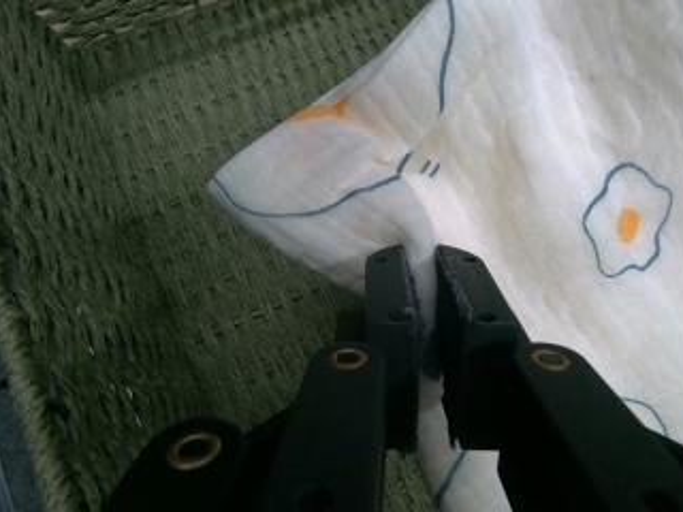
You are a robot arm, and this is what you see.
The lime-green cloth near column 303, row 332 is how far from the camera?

Lime-green cloth not visible.

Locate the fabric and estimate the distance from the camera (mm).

column 568, row 169, 107 millimeters

